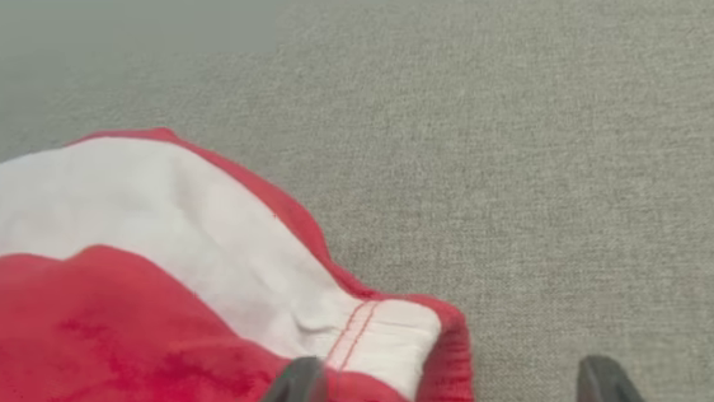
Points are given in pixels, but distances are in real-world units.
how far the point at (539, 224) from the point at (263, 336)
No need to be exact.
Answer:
9 cm
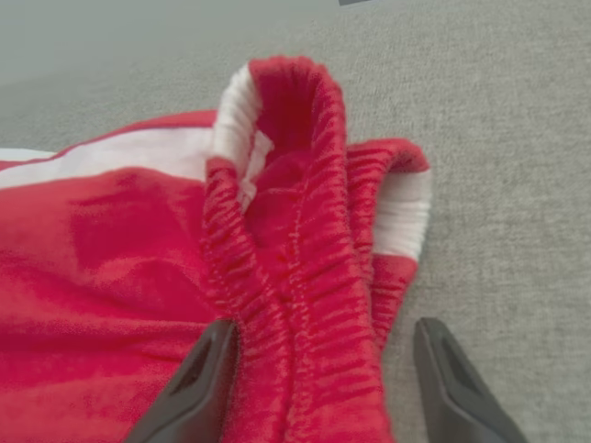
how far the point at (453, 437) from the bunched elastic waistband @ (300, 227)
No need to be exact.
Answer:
5 cm
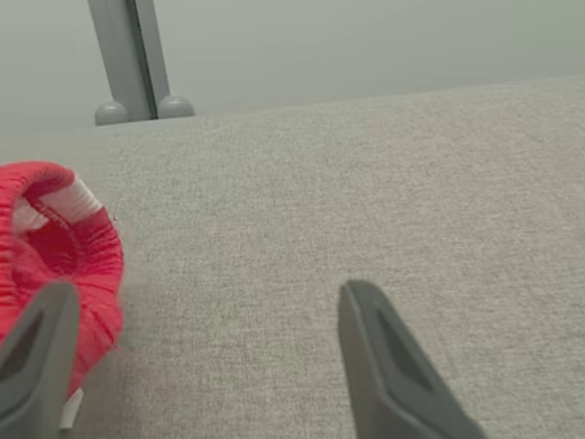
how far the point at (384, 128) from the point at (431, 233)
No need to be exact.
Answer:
10 cm
